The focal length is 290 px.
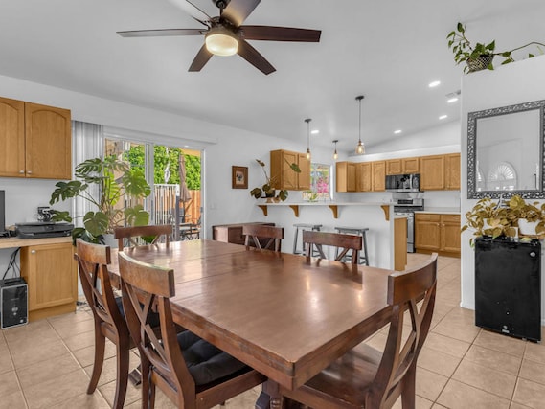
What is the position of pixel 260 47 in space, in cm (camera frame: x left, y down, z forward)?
(13, -166, 307)

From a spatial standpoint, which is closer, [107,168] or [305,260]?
[305,260]

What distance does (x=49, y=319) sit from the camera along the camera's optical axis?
10.1 ft

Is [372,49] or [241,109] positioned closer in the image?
[372,49]

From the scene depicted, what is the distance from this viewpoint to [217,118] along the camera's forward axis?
16.3ft

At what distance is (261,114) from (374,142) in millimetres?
3762

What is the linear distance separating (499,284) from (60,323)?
419 cm

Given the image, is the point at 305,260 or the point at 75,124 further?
the point at 75,124

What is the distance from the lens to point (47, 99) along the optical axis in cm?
353

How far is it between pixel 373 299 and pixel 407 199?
6170 mm

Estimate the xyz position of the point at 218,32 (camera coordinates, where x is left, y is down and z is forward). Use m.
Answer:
(0.34, -1.11, 1.88)

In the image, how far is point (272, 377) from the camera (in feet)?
2.53

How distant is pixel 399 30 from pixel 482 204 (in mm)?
1996

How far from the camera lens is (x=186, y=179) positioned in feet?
17.0

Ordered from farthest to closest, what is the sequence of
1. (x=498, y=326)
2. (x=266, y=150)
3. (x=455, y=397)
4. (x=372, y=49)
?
1. (x=266, y=150)
2. (x=372, y=49)
3. (x=498, y=326)
4. (x=455, y=397)

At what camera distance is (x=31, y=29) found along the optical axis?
100 inches

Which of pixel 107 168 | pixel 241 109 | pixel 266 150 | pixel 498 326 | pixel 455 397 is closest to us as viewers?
pixel 455 397

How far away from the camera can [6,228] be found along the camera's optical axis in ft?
10.6

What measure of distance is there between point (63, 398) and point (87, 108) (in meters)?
3.29

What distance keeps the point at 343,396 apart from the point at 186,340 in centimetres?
80

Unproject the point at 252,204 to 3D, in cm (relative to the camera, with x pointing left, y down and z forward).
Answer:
(39, 0, 587)

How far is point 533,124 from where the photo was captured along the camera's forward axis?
2.64 metres

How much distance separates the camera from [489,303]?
254cm
